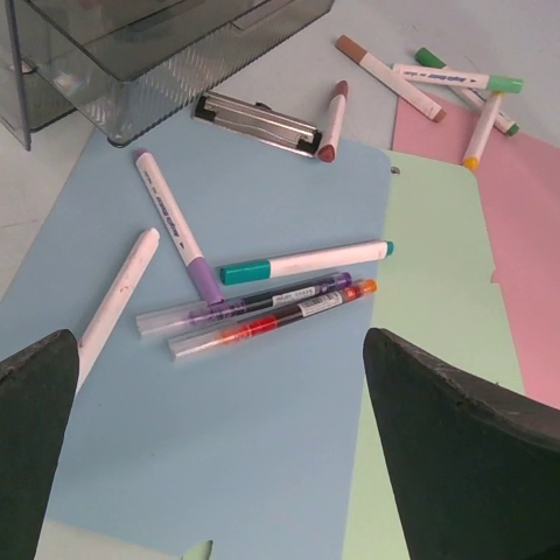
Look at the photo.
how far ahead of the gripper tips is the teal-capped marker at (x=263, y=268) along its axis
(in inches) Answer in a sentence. For the fingertips to be even with the teal-capped marker at (x=263, y=268), the arm must advance 5.0 in.
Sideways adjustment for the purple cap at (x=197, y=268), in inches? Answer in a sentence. The lateral offset of the purple cap at (x=197, y=268) from the gripper fingertips is 0.5 in left.
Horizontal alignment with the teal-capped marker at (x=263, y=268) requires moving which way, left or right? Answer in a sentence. To line up with the teal-capped marker at (x=263, y=268), the gripper must shift right.
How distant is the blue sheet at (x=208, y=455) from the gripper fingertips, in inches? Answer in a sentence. The blue sheet lies roughly 5.5 in from the fingertips.
